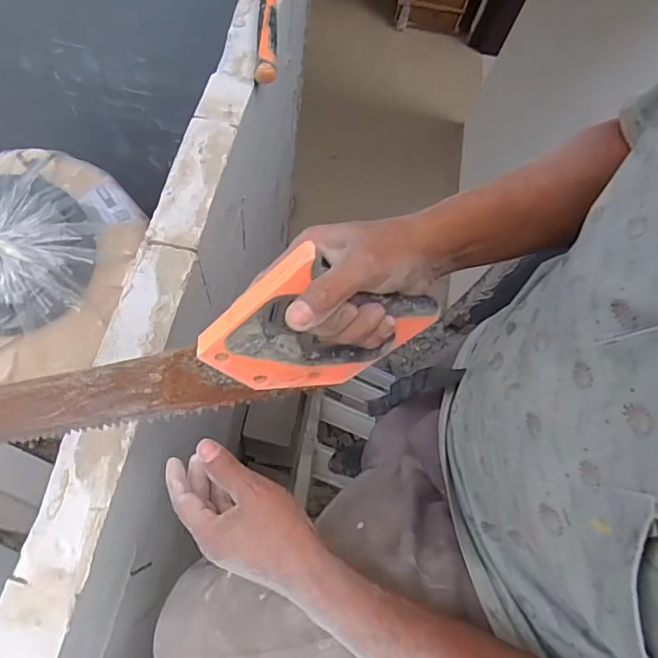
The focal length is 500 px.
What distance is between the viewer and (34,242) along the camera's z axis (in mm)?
1166

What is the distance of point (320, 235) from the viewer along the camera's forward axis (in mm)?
339

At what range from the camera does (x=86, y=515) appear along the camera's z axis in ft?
1.708

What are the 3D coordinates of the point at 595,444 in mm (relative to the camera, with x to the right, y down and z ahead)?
(125, 52, 268)

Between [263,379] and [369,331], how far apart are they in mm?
96

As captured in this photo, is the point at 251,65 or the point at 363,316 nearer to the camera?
the point at 363,316

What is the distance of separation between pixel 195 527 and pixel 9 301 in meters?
1.056

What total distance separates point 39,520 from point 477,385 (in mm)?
452

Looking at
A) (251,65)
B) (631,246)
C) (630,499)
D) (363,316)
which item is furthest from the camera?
(251,65)

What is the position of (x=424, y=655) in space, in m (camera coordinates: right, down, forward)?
(0.054, 0.198, 0.353)

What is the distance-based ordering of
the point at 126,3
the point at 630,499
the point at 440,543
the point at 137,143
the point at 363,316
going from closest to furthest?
the point at 630,499, the point at 363,316, the point at 440,543, the point at 126,3, the point at 137,143

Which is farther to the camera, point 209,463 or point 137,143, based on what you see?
point 137,143

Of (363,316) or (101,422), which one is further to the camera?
(101,422)

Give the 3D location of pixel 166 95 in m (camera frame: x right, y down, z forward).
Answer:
(-0.547, -0.782, 1.503)

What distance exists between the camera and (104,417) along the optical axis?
405mm

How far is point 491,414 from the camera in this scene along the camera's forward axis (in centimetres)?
36.8

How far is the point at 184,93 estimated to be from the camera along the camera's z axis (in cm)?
150.2

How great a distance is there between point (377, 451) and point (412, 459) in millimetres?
66

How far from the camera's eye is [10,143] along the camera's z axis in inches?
74.12

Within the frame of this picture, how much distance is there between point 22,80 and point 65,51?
1.043 ft

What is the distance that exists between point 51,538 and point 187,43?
133.3cm

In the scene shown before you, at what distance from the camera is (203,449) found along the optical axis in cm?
41.3

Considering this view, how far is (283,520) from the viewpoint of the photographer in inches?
15.16
